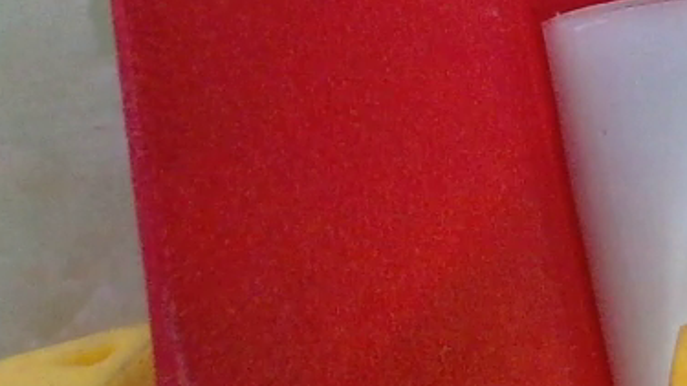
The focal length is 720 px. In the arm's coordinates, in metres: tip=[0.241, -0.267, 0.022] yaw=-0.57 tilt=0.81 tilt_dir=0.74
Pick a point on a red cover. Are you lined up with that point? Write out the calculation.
Red cover: at (369, 282)
Where the gripper would land if lowered straight down: (431, 315)
Offset right in the picture ≈ -0.013 m
Offset up in the picture ≈ 0.004 m
Picture right, in the arm's axes = (cos(yaw), sin(yaw)) = (cos(-0.57), sin(-0.57)) = (0.842, -0.540)
Picture up, in the arm's axes = (-sin(yaw), cos(yaw)) = (0.540, 0.842)
Move = offset right * picture right + offset up * picture up = -0.013 * (0.842, -0.540) + 0.004 * (0.540, 0.842) = (-0.009, 0.010) m
New position = tip + move = (0.241, -0.267) + (-0.009, 0.010) = (0.232, -0.257) m
Distance to move = sqrt((-0.009)^2 + 0.010^2) = 0.013 m
Lined up (within 0.02 m)? 0.013 < 0.02, so yes
